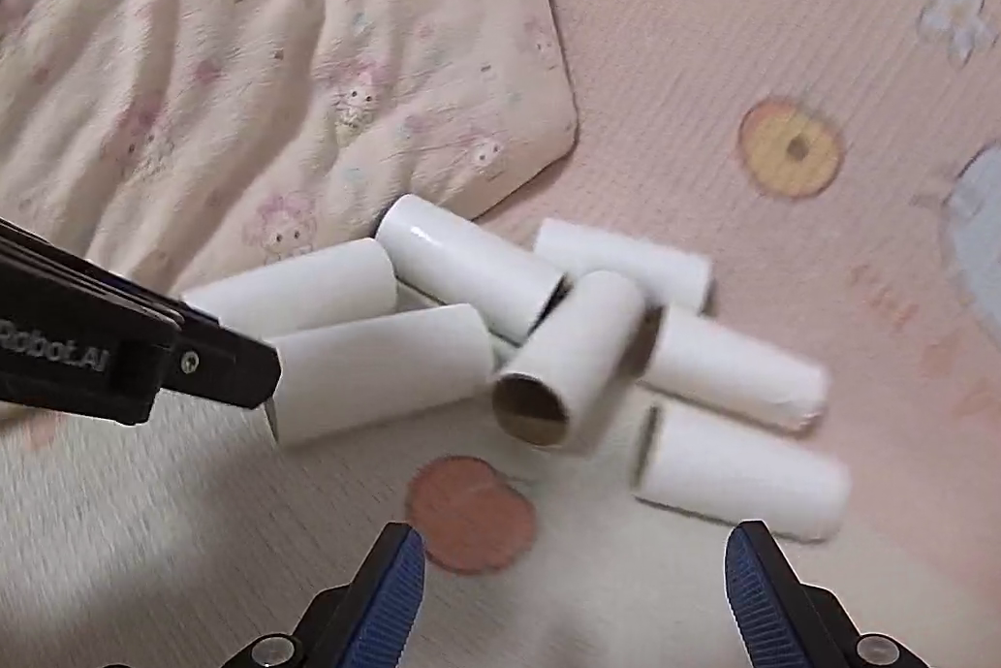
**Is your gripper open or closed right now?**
My gripper is open, with its two fingers spread well apart.

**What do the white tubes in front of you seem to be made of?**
Cardboard or paper

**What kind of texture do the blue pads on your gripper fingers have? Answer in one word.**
Ridged

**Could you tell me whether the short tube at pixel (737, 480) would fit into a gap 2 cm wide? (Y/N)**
N

